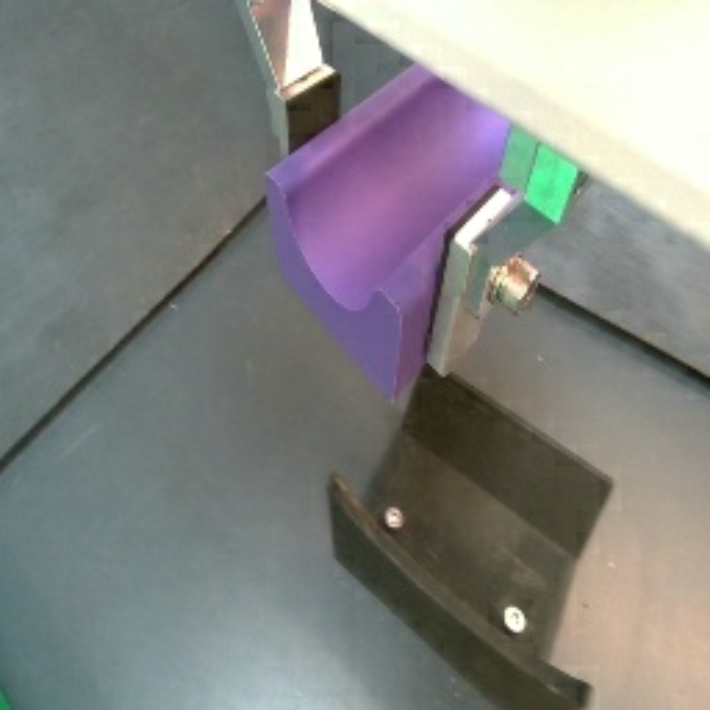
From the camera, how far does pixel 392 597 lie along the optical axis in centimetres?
23.0

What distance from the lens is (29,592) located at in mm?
253

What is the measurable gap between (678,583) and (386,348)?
0.779 feet

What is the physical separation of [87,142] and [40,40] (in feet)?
0.19

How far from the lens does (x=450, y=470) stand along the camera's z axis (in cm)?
27.6

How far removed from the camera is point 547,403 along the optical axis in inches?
12.05

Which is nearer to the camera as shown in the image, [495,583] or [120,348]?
[495,583]

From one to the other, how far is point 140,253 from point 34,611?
196mm

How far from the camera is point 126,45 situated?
13.38 inches

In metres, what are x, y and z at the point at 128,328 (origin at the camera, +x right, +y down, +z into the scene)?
(-0.169, -0.017, 0.336)

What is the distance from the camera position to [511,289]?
0.11m

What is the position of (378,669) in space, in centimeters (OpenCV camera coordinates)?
(1.7, 12.5, 23.1)

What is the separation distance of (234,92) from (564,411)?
34.2 cm

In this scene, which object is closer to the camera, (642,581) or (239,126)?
(642,581)

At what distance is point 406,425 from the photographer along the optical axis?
28.9 centimetres

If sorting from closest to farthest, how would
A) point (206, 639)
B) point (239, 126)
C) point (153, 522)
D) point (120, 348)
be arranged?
1. point (206, 639)
2. point (153, 522)
3. point (120, 348)
4. point (239, 126)

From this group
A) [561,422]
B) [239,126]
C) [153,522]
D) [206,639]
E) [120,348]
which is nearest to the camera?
[206,639]

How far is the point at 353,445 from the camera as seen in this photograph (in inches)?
11.61

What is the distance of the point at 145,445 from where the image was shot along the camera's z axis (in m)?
0.30

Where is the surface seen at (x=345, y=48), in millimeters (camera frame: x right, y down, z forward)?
(-1, -223, 414)

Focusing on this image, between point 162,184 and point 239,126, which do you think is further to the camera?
point 239,126

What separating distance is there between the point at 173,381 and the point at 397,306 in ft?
0.82

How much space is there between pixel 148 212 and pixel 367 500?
0.24 meters
